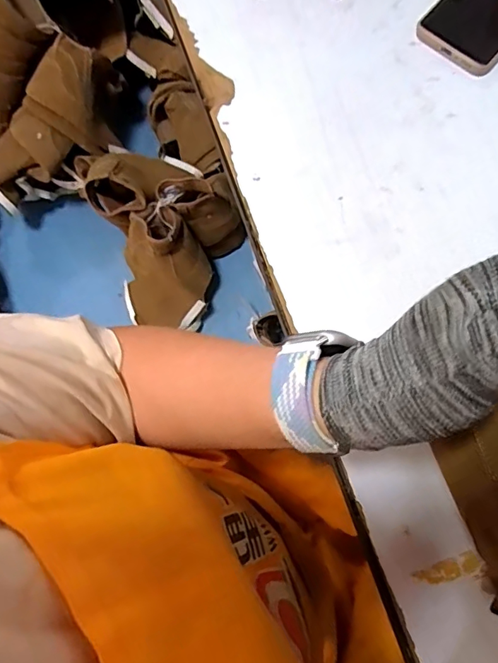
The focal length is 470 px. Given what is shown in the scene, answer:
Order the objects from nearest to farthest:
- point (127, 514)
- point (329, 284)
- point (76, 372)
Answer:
point (127, 514)
point (76, 372)
point (329, 284)

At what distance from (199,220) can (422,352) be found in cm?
100.2

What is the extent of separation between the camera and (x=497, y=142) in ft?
1.309

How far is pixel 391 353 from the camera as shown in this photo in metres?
0.194

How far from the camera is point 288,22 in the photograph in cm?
47.5

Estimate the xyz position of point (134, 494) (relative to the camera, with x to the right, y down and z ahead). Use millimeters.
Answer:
(-54, 84, 243)

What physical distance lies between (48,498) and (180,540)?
0.067m

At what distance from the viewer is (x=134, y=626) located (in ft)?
0.637

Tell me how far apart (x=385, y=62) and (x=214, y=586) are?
0.452m

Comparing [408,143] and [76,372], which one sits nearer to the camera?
[76,372]

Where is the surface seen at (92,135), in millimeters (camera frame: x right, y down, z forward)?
(-354, -460, 1280)

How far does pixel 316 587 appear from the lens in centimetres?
42.5

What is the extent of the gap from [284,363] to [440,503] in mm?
182

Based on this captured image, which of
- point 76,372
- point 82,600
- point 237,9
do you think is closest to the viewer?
point 82,600

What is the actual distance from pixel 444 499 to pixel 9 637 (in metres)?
0.270

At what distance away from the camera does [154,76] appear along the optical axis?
1357mm

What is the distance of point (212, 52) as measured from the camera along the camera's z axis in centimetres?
47.3

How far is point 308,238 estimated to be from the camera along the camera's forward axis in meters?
0.397

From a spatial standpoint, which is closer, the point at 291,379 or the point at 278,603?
the point at 291,379

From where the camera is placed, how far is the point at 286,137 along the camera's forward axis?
429 millimetres

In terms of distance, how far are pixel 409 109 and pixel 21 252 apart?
1194 mm

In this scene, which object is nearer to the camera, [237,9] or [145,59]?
[237,9]

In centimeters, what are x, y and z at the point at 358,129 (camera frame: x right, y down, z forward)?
(10.1, -17.3, 42.2)
